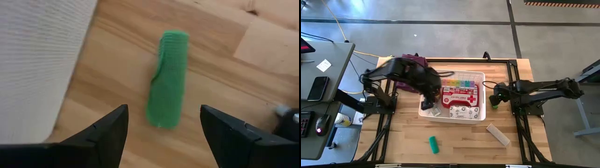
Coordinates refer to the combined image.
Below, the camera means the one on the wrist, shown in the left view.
Gripper needs to face the green roll at column 168, row 80. What's the shift across and up/down? Give it in cm.
right 0.6 centimeters; up 0.6 centimeters
How far does the arm still need to advance before the fingertips are even with the green roll at column 168, row 80? Give it in cm.
approx. 5.1 centimeters
